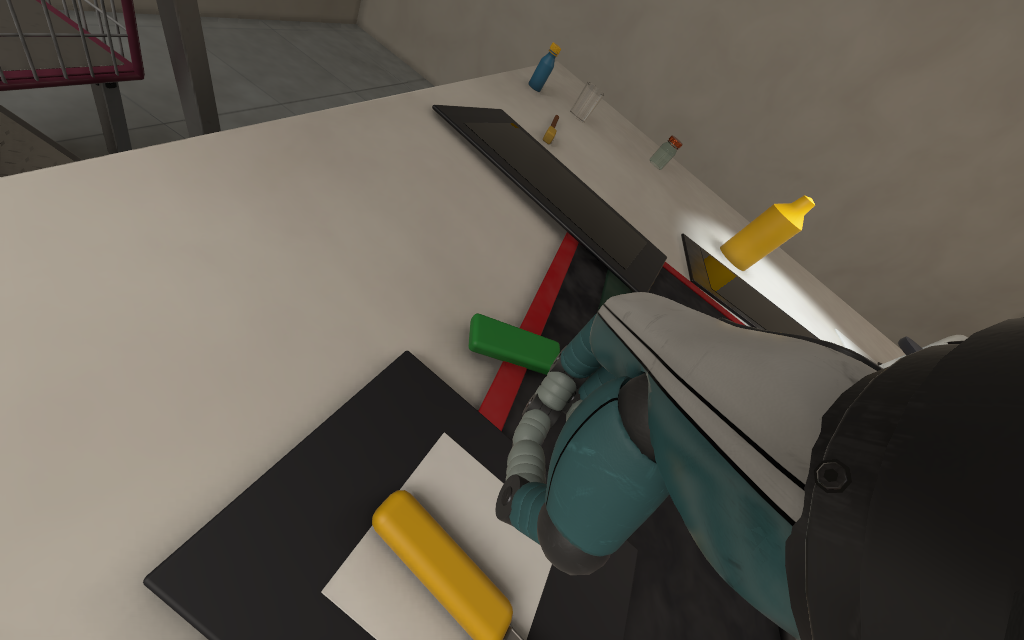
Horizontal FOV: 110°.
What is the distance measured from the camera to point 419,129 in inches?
21.16

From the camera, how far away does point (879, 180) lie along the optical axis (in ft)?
6.93

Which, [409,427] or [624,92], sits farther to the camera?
[624,92]

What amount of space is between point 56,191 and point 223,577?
0.27 metres

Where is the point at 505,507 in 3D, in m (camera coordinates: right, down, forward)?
(-0.002, 0.069, 0.133)

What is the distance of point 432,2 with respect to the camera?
2288 mm

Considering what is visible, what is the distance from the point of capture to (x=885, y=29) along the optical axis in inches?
69.72

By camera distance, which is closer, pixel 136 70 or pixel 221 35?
pixel 136 70

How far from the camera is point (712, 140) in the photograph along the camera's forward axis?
7.387 ft

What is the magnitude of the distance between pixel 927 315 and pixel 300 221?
3.68m

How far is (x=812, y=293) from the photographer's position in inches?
53.16

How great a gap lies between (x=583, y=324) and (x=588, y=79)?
7.880 ft

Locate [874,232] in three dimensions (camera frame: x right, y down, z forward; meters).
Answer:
(2.278, -0.550, 2.267)

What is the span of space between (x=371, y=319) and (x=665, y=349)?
27.0 cm

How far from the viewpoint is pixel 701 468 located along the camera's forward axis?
60 millimetres

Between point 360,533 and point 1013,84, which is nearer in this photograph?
point 360,533

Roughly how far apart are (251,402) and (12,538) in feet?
0.32

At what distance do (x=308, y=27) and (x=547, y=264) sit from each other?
2624mm

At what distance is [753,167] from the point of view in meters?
2.27

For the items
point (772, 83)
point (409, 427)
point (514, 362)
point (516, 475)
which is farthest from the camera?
point (772, 83)

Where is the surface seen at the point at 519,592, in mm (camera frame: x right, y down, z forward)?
(5, 172, 228)

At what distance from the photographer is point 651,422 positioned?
0.08 meters

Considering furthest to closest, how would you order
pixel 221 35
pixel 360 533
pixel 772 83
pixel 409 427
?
pixel 772 83 > pixel 221 35 > pixel 409 427 > pixel 360 533
